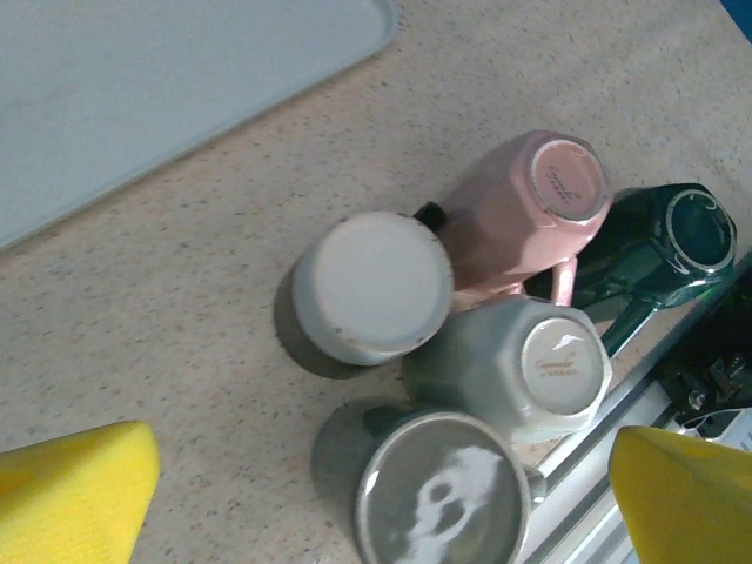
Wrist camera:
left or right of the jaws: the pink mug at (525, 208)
right
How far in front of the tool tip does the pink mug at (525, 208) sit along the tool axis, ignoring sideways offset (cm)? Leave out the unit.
15.2
